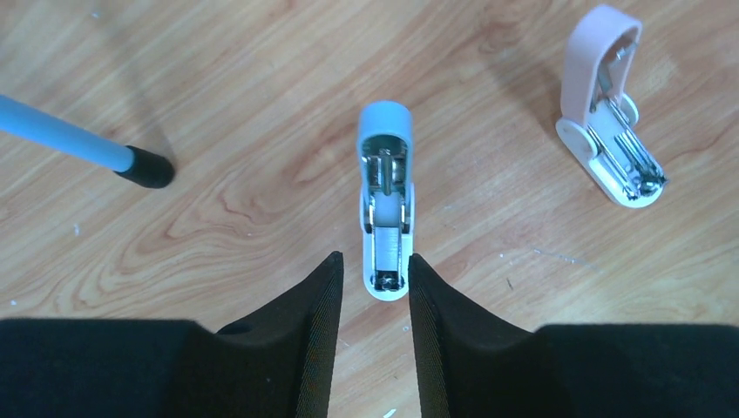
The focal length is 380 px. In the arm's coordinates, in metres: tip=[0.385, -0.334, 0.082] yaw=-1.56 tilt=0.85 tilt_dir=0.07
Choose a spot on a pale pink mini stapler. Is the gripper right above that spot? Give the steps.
Pale pink mini stapler: at (596, 122)
Spot straight below the gripper: (381, 245)
Error right in the picture ≈ 0.106 m
Error up in the picture ≈ 0.064 m
Picture right, in the arm's axes = (cos(yaw), sin(yaw)) = (cos(-1.56), sin(-1.56)) = (0.011, -1.000)
Picture up, in the arm's axes = (-sin(yaw), cos(yaw)) = (1.000, 0.011)
Move = error right · picture right + error up · picture up = 0.106 · (0.011, -1.000) + 0.064 · (1.000, 0.011) = (0.065, -0.105) m
Goal = tip + move = (0.385, -0.334) + (0.065, -0.105) = (0.450, -0.439) m
Distance to move = √(0.065² + (-0.105)²) = 0.123 m
Lined up (within 0.02 m)? 0.123 ≥ 0.02, so no
